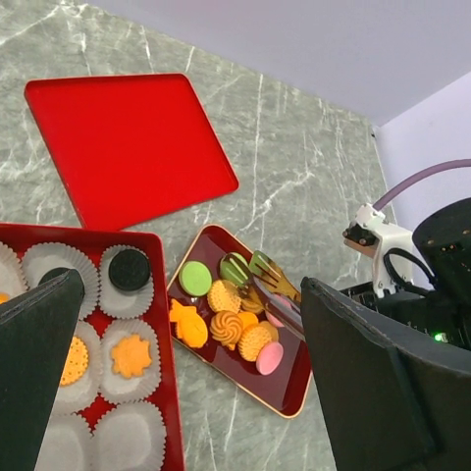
Q1. State the distance between the gripper fingertips and the pink cookie seen at x=270, y=357. Measure in millimetres. Format: JSON
A1. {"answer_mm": 376}

Q2. If I wanted my jaws lined up with the tray seen at x=281, y=390, how far would I slide sideways (millimetres)? Format: JSON Positive means right.
A2. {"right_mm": 106}

Q3. Distance the end effector must still advance to draw even with the round orange cookie seen at x=227, y=324 (millimetres)? Format: JSON
A3. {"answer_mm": 134}

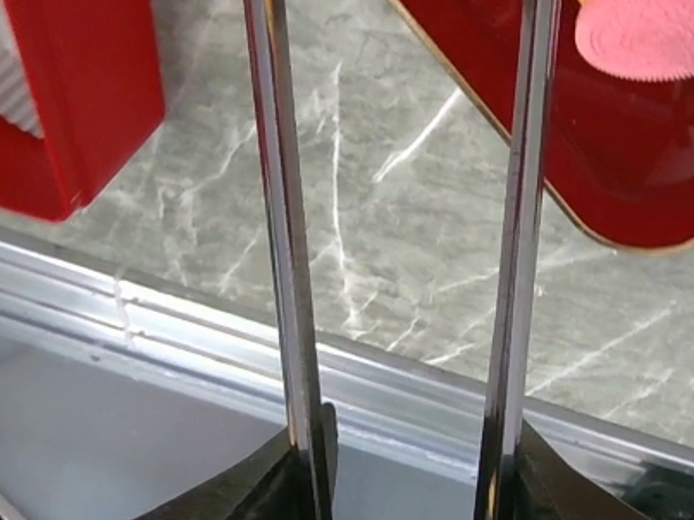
Q4. State the distance between the gripper fingertips and the pink cookie. Measure in millimetres. Format: JSON
A4. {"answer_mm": 124}

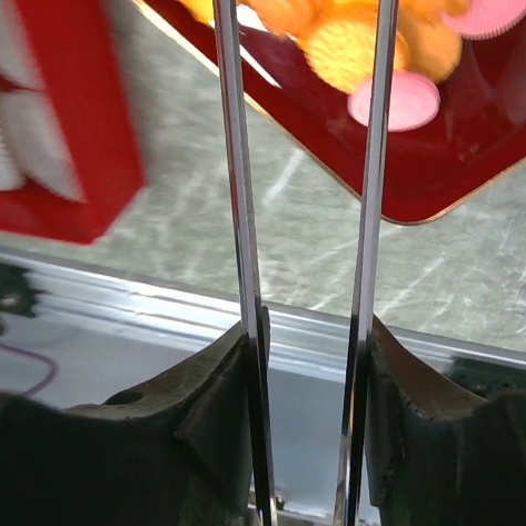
Q5. State the distance between the gripper fingertips and the orange cookie seen at x=434, y=43. Measure in millimetres. Format: JSON
A5. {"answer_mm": 144}

